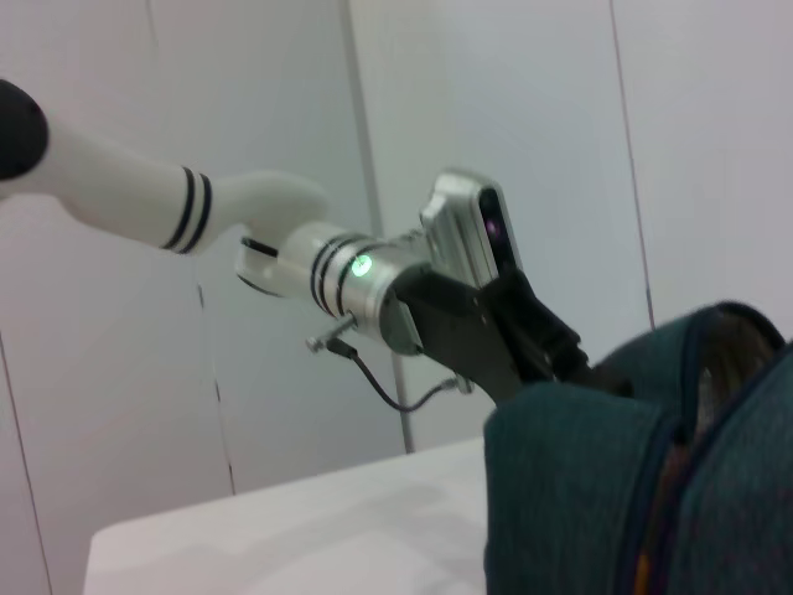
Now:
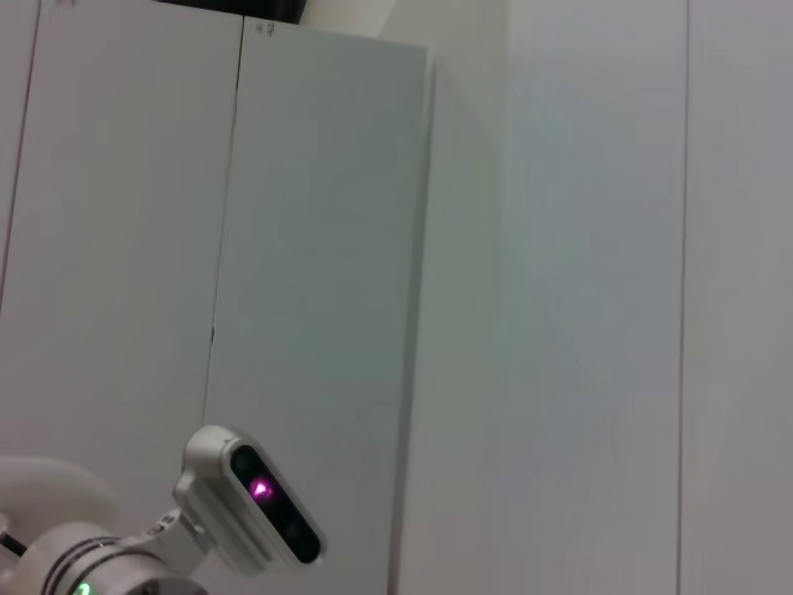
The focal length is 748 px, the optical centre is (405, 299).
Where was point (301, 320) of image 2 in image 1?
[265, 156]
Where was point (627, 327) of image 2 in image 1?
[573, 69]
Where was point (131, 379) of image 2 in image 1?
[123, 242]
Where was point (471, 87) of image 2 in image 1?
out of view
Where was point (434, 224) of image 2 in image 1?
[373, 34]
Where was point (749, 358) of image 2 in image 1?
[674, 61]
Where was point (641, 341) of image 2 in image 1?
[586, 77]
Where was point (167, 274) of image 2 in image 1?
[128, 137]
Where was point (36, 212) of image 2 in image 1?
out of view
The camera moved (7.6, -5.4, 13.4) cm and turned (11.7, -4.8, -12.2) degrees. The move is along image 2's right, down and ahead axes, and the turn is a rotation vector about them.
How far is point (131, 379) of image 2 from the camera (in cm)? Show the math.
In image 1: (123, 242)
Lens distortion: small
With the camera's turn undone = (123, 242) rotated by (-11.7, 4.8, 12.2) degrees = (195, 343)
Shift in x = 195 - 131 = 64 px
Pixels from centre = 195 - 405 = -210 px
Depth = (focal length * move right - pixels from centre * move ahead) / shift = (748 * 7.6 - (-210) * 13.4) / 64 = (5684.8 - (-2814)) / 64 = 8498.8 / 64 = 132.8 cm
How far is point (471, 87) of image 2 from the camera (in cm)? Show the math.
In image 1: out of view, so can't triangulate
Depth by eye: about 107.3 cm
